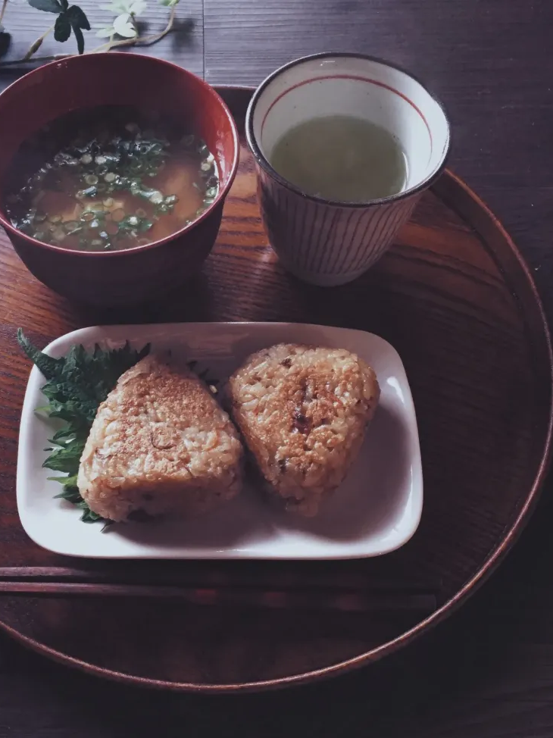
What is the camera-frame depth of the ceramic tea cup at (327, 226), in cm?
33.3
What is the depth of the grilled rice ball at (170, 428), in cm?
29.3
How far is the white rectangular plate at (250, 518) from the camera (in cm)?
30.3
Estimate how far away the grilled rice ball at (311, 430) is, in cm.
30.0
